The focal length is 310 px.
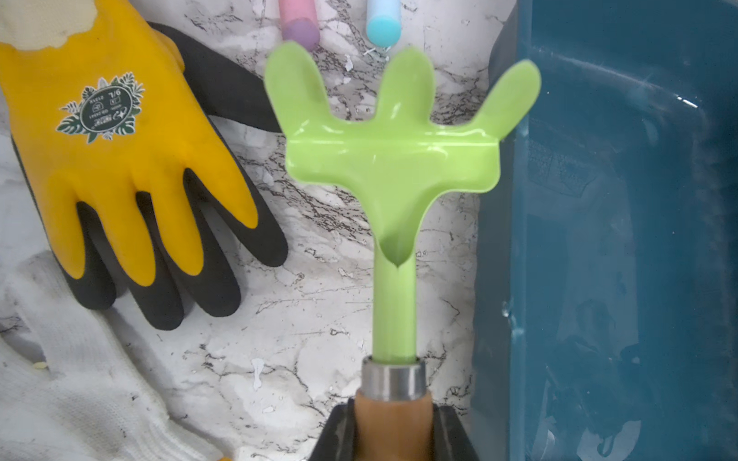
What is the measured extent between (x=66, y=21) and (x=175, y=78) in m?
0.068

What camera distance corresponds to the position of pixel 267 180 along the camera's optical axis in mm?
204

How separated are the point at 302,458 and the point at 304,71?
0.605 feet

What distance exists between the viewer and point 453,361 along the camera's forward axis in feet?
0.642

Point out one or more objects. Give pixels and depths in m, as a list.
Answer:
- white glove (39, 392): 0.158 m
- yellow glove (110, 146): 0.172 m
- hand rake (391, 146): 0.093 m

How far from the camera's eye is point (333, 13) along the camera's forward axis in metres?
0.242

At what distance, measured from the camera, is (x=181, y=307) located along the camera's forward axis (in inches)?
6.72

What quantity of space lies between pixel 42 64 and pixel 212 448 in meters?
0.217

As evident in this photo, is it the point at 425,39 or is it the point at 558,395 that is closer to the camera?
the point at 558,395

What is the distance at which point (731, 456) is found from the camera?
0.660 feet

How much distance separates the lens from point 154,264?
0.164m

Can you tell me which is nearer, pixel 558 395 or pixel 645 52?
pixel 558 395

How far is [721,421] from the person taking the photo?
20.8cm

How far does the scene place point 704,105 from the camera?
24.8cm

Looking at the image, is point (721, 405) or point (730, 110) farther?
point (730, 110)

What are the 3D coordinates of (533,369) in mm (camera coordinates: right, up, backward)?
(112, -89, -199)

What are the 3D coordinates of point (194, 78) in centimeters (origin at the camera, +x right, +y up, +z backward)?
(-10.6, 8.7, -19.9)

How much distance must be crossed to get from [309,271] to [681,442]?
289 millimetres
